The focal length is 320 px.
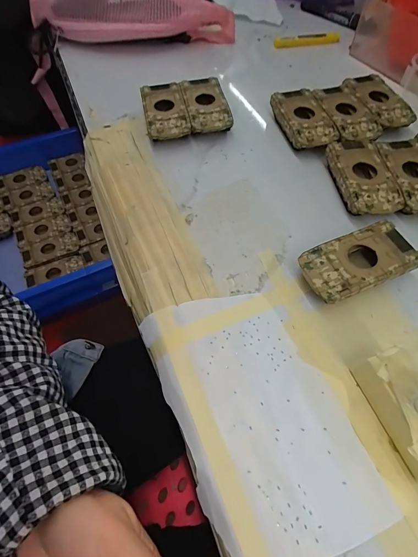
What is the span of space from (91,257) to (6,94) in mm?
462

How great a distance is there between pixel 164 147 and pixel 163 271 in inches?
6.76

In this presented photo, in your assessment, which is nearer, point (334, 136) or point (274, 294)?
point (274, 294)

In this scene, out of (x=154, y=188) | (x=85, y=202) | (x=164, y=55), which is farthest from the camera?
(x=85, y=202)

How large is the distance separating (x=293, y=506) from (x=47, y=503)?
0.149 meters

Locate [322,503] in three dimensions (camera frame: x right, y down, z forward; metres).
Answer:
(0.072, 0.142, 0.199)

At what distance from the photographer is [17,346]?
27.3 cm

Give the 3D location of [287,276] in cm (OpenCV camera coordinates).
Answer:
(7.1, -0.2, 28.5)

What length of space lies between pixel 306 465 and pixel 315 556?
0.152ft

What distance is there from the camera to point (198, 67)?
1.865 ft

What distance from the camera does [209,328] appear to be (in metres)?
0.257

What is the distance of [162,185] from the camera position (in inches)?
13.21

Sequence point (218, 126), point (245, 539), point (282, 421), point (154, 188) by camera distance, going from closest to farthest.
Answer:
1. point (245, 539)
2. point (282, 421)
3. point (154, 188)
4. point (218, 126)

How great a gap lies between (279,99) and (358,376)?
1.071 ft

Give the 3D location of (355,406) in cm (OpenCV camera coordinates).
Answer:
(10.6, 9.3, 22.9)

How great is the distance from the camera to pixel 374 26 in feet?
1.627

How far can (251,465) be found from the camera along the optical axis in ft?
0.688

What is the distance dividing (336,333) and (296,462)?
0.332 ft

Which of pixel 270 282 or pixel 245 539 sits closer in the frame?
pixel 245 539

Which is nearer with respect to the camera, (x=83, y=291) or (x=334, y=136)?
(x=334, y=136)

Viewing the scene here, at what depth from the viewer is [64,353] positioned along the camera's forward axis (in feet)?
1.359

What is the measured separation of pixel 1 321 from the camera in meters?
0.281

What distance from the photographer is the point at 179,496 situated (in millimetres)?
456
